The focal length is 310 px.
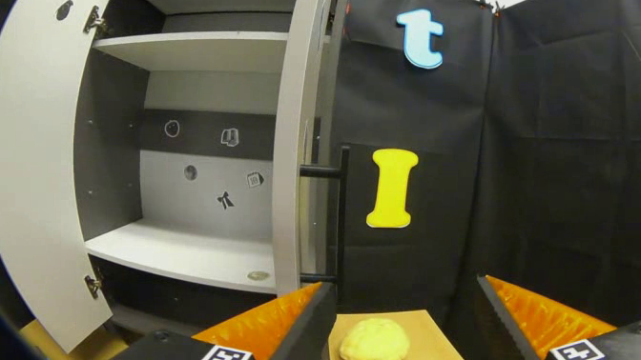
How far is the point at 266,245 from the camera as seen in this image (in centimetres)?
76.2

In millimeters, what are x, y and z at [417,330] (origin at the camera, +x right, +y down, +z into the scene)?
(260, 539, 807)

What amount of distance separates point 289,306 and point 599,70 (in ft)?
3.299

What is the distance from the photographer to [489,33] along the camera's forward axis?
111.9 cm

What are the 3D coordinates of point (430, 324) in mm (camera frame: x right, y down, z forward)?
(313, 536, 834)

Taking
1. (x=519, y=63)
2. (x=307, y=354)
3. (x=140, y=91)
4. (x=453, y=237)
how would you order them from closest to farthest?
1. (x=307, y=354)
2. (x=140, y=91)
3. (x=519, y=63)
4. (x=453, y=237)

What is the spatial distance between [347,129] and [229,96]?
481 millimetres

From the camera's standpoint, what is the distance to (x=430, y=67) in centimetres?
108.9

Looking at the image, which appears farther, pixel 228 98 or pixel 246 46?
pixel 228 98

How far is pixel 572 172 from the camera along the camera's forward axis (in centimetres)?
68.2

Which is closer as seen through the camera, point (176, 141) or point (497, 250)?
point (176, 141)

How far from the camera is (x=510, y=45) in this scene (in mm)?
985

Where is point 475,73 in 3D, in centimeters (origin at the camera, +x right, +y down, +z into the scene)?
(66.3, -52.7, 113.3)

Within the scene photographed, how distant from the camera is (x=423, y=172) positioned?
115.5cm

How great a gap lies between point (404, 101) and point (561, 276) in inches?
36.23

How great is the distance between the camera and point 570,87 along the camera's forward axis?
26.73 inches

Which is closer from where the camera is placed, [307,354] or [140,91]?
[307,354]

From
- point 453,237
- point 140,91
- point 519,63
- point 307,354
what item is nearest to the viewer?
point 307,354

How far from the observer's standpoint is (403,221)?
1174 mm

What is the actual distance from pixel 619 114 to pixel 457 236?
877 millimetres

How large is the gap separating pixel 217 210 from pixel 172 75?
0.436m

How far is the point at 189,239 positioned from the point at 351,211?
2.067 ft

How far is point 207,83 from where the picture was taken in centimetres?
76.7
